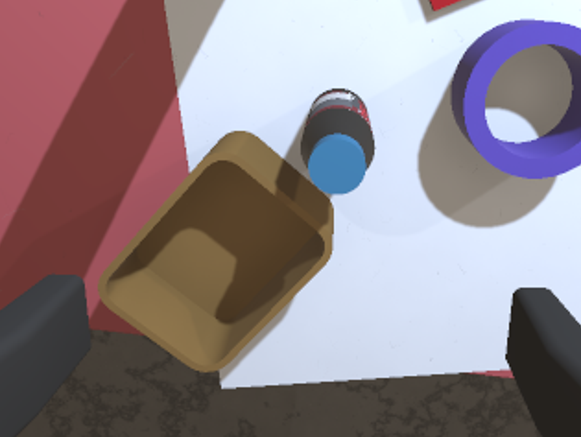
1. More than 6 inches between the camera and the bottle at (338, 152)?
yes
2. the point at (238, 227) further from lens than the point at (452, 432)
no
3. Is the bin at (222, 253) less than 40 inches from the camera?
yes
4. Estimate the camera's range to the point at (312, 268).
15.8 inches
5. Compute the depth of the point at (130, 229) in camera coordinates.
18.7 inches
